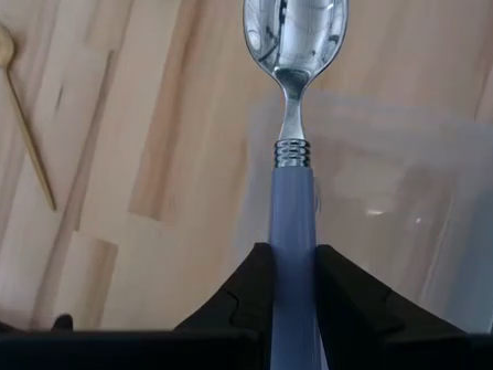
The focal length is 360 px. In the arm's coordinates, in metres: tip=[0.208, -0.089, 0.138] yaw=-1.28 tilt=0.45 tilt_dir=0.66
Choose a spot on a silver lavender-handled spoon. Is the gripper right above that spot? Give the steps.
Silver lavender-handled spoon: pixel (296, 66)
Where the gripper would land: (297, 264)
Gap right in the image ~ 0.000 m
Gap up in the image ~ 0.060 m
Image right, in the arm's axes = (cos(yaw), sin(yaw)) = (cos(-1.28), sin(-1.28)) = (0.287, -0.958)
Image up, in the arm's axes = (-sin(yaw), cos(yaw)) = (0.958, 0.287)
Move = gap right * image right + gap up * image up = 0.000 * (0.287, -0.958) + 0.060 * (0.958, 0.287) = (0.057, 0.017) m
Target = tip + move = (0.208, -0.089) + (0.057, 0.017) = (0.265, -0.072) m
Length of the move = sqrt(0.057**2 + 0.017**2) = 0.059 m
Lined up (within 0.02 m)? 0.059 >= 0.02, so no
